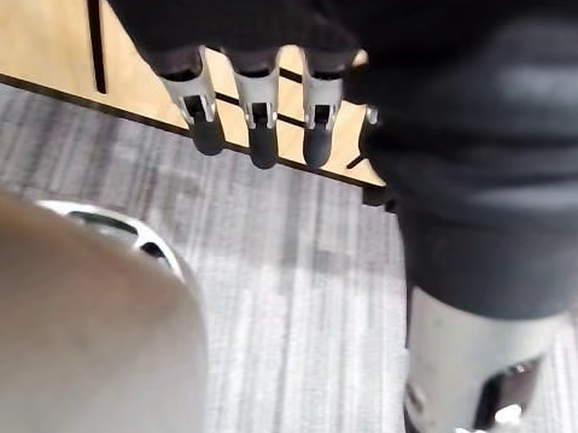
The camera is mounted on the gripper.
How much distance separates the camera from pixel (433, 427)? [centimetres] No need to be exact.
Close to 8 cm.
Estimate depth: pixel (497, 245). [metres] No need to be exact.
Depth: 0.06 m.
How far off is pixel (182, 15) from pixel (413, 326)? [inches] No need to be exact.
Best guess: 3 in.
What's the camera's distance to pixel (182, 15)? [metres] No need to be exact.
Depth: 0.08 m.
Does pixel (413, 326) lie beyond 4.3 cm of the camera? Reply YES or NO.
YES
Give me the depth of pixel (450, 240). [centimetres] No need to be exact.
The depth is 6 cm.
